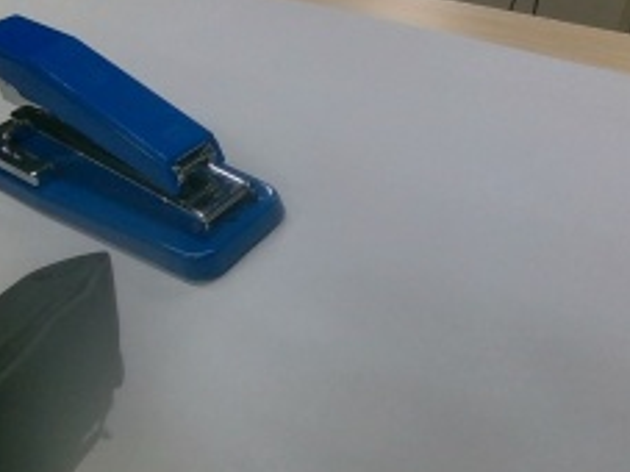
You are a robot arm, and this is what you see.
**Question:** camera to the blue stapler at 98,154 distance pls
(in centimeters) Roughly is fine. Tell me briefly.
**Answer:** I'd say 23 cm.

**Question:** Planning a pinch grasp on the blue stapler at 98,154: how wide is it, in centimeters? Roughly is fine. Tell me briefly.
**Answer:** It's about 6 cm across.

